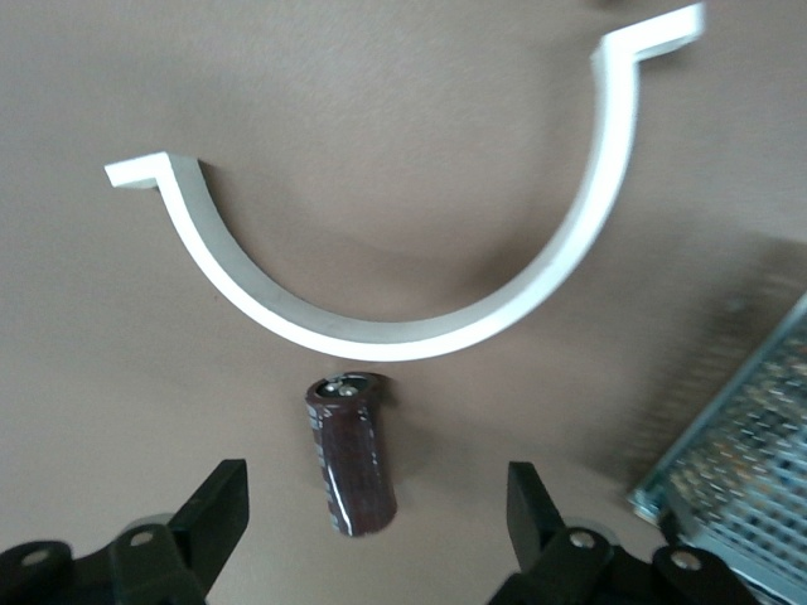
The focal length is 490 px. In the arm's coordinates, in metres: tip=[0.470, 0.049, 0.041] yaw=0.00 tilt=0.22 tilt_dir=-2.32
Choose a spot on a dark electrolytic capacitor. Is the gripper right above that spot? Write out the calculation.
Dark electrolytic capacitor: pixel (343, 402)
Spot straight below the gripper: (400, 423)
Error right in the picture ≈ -0.019 m
Error up in the picture ≈ 0.018 m
Picture right, in the arm's axes = (cos(yaw), sin(yaw)) = (cos(0.00), sin(0.00)) = (1.000, 0.000)
Picture up, in the arm's axes = (-sin(yaw), cos(yaw)) = (0.000, 1.000)
Move = error right × picture right + error up × picture up = -0.019 × (1.000, 0.000) + 0.018 × (0.000, 1.000) = (-0.019, 0.018) m
Goal = tip + move = (0.470, 0.049) + (-0.019, 0.018) = (0.451, 0.067) m
Distance to move = √((-0.019)² + 0.018²) = 0.026 m
Lined up (within 0.02 m)? 0.026 ≥ 0.02, so no
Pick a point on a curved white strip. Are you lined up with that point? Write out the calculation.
Curved white strip: pixel (300, 322)
Spot straight below the gripper: (400, 423)
Error right in the picture ≈ -0.034 m
Error up in the picture ≈ 0.050 m
Picture right, in the arm's axes = (cos(yaw), sin(yaw)) = (cos(0.00), sin(0.00)) = (1.000, 0.000)
Picture up, in the arm's axes = (-sin(yaw), cos(yaw)) = (0.000, 1.000)
Move = error right × picture right + error up × picture up = -0.034 × (1.000, 0.000) + 0.050 × (0.000, 1.000) = (-0.034, 0.050) m
Goal = tip + move = (0.470, 0.049) + (-0.034, 0.050) = (0.436, 0.099) m
Distance to move = √((-0.034)² + 0.050²) = 0.060 m
Lined up (within 0.02 m)? 0.060 ≥ 0.02, so no
